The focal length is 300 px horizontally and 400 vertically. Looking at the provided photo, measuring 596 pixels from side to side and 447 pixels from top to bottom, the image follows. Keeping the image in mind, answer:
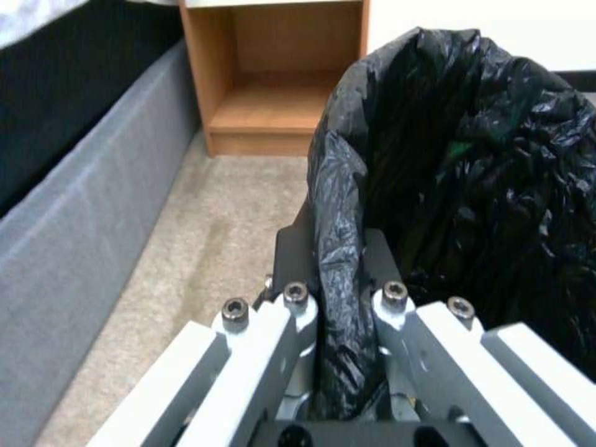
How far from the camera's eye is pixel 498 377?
0.211 ft

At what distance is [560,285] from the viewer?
193mm

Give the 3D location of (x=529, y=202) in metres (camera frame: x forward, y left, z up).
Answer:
(0.195, -0.150, 0.009)

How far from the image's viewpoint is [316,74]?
0.946m

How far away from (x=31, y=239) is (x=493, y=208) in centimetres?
50.3

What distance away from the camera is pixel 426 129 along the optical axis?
0.178m

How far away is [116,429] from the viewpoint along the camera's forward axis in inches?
2.43

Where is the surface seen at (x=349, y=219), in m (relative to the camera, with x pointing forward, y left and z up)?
(0.107, -0.018, 0.001)

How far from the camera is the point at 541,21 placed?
0.842 meters

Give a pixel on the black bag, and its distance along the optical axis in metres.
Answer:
[472, 167], 0.196 metres

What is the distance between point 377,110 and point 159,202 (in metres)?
0.625

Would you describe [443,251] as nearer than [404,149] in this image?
No

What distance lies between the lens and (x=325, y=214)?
0.110 m

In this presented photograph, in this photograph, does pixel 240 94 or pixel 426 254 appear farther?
pixel 240 94

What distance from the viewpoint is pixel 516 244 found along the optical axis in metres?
0.205

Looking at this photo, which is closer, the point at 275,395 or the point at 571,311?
the point at 275,395

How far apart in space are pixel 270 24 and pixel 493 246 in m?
0.877

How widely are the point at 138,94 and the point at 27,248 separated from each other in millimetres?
337
